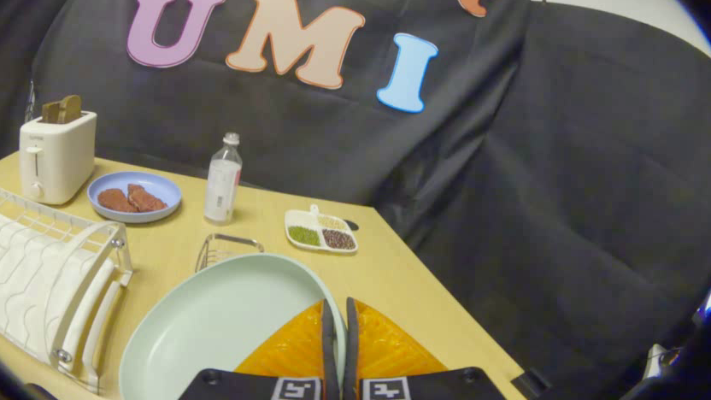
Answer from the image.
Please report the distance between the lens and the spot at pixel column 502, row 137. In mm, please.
approximately 979 millimetres
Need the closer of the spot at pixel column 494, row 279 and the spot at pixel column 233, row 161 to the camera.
the spot at pixel column 233, row 161
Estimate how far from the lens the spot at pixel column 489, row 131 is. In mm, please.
approximately 1033 millimetres
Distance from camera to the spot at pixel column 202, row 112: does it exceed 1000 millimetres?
no
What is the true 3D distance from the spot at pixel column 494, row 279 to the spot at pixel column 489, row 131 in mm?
approximately 669 millimetres
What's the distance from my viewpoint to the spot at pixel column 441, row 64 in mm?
approximately 867 millimetres
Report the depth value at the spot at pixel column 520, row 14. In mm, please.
approximately 849 millimetres
